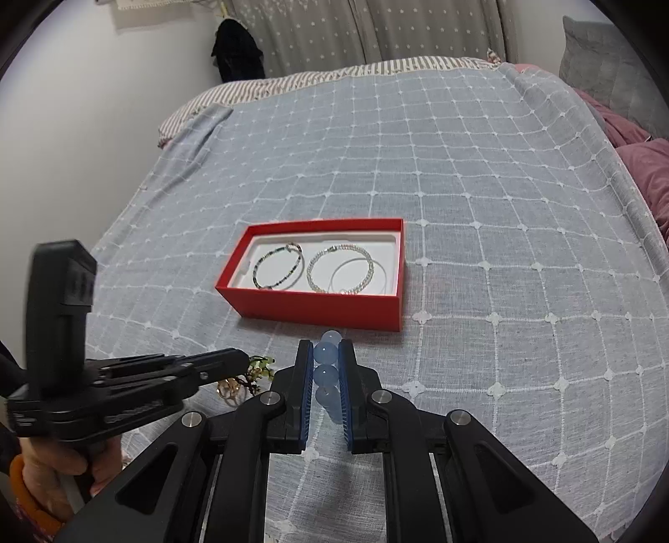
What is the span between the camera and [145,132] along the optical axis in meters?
1.241

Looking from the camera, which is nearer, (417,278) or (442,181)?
(417,278)

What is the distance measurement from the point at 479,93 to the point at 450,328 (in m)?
0.719

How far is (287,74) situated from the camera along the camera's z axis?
6.384 feet

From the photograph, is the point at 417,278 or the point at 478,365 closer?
the point at 478,365

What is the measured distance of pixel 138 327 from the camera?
0.328 metres

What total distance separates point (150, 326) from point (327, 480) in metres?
0.326

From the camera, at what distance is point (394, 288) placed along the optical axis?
0.734 feet

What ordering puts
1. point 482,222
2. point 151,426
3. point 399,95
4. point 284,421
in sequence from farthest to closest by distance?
point 399,95 > point 482,222 > point 151,426 > point 284,421

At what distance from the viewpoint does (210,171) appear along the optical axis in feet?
2.150

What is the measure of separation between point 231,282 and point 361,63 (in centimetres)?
241.8

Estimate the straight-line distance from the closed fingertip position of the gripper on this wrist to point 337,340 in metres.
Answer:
0.007

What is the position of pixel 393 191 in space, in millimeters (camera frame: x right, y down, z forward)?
(107, -145, 386)

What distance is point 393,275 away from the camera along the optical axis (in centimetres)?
23.2

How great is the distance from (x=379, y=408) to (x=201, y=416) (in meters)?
0.055

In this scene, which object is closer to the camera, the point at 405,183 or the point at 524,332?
the point at 524,332

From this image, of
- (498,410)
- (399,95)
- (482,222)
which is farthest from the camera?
(399,95)

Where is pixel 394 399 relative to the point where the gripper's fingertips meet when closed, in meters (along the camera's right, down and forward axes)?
(0.021, 0.001, -0.055)

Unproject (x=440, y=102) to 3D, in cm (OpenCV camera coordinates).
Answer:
(31.2, -49.5, 52.7)

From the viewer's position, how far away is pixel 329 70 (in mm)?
1810

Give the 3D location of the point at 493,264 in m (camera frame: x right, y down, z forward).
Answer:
(0.198, -0.021, 0.259)

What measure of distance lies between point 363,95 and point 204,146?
1.809 feet

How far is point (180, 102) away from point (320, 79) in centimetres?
159.3

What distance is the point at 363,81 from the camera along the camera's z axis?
638 millimetres

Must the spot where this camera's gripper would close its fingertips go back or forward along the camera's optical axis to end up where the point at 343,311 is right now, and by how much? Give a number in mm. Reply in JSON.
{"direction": "forward", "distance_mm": 101}

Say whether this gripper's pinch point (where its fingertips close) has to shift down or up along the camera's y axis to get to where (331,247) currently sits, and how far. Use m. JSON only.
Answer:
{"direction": "up", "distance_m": 0.073}

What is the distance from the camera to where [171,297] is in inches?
13.75
